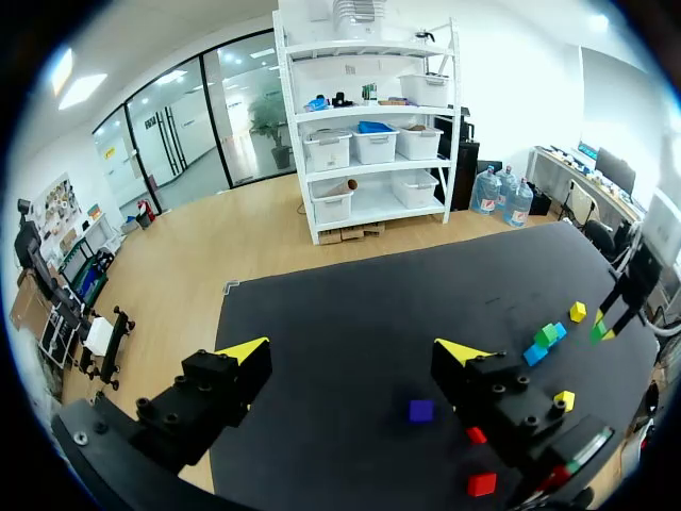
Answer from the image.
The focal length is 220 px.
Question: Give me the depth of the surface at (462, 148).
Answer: Approximately 150.8 centimeters.

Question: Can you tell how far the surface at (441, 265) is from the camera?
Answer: Close to 45.7 centimeters.

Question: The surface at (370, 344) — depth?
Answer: Close to 34.1 centimeters.

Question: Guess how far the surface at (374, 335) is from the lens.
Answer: I'd estimate 35.3 centimeters.

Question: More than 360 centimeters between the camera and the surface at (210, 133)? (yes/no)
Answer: No.

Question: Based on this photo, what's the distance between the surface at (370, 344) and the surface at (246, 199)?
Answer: Somewhere around 265.9 centimeters.

